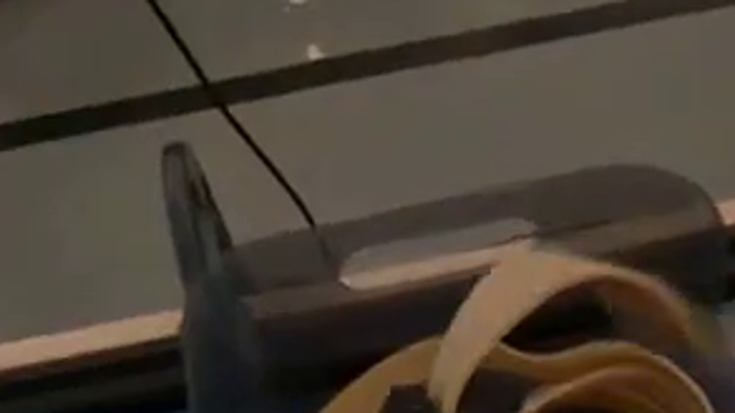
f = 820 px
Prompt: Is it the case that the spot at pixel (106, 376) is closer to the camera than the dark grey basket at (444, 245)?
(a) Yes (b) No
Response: b

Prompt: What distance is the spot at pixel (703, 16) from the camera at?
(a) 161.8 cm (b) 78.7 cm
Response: a

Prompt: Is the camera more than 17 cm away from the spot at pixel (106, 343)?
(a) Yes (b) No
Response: a

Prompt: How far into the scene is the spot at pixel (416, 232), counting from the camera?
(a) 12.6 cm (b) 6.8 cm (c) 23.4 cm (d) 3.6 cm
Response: c

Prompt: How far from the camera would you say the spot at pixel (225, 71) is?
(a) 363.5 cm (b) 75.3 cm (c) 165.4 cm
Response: c

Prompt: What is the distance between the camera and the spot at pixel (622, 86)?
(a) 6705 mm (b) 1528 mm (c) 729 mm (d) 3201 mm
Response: b

